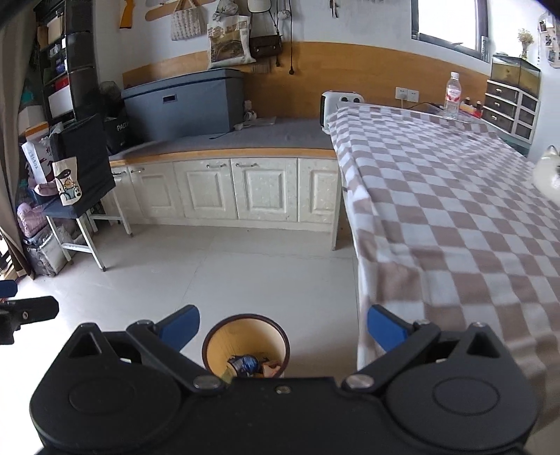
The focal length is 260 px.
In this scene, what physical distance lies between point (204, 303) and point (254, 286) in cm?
24.5

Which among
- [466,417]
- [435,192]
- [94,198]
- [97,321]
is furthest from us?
[94,198]

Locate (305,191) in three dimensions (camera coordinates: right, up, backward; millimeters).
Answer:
(105, 272, -1349)

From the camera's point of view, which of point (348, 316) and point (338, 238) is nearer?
point (348, 316)

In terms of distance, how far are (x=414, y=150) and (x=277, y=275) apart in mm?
894

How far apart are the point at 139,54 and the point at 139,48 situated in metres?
0.056

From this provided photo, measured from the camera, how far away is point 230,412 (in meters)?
0.046

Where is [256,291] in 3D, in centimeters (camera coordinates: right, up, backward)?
(-13.5, -21.6, -117.2)

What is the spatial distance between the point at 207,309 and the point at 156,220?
86.2 cm

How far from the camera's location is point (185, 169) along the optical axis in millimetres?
1336

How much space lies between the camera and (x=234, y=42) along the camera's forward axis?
4.078ft

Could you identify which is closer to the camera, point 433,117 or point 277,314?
point 433,117

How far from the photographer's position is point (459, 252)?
0.739 feet

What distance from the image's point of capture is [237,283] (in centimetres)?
121.2

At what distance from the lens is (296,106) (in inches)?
61.87

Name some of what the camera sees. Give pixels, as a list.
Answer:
- water bottle (452, 95)

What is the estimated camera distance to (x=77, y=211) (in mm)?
1009

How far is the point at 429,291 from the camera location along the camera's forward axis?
188 mm
